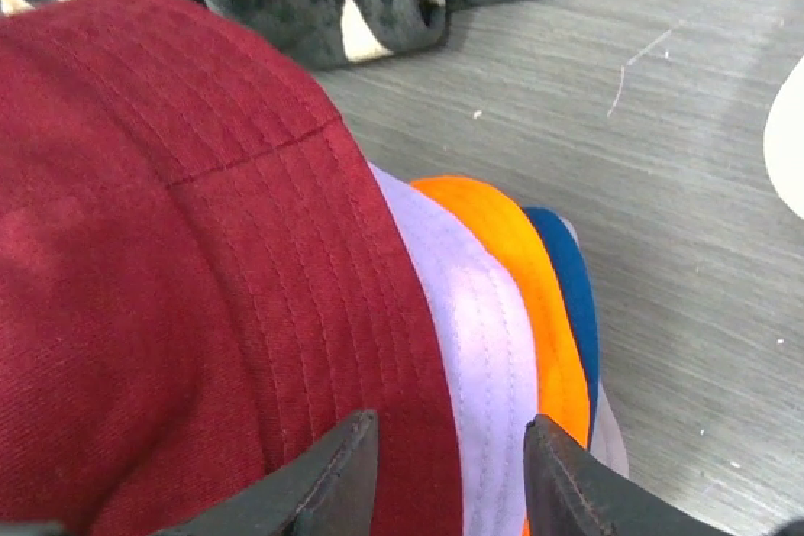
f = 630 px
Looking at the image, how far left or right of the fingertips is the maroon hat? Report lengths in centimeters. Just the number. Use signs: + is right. -6
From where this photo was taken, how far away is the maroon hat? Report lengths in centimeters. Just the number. 12
